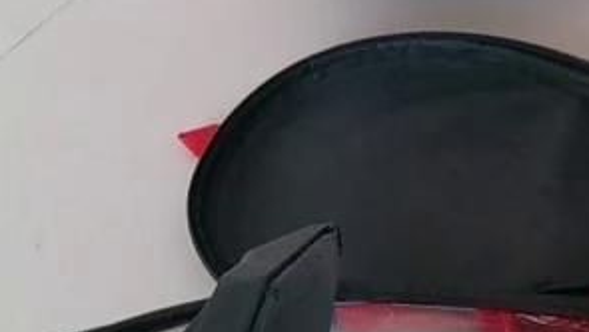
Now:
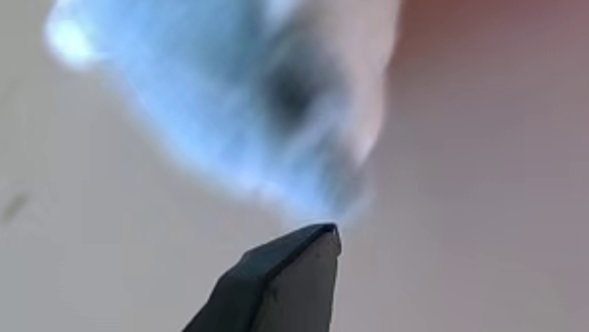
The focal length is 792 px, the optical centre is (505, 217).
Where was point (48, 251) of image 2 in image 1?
out of view
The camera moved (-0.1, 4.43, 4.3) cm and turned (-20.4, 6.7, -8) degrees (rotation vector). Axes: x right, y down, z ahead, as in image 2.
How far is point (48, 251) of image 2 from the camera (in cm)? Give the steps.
In image 1: out of view, so can't triangulate
Estimated depth ~ 17.6 cm
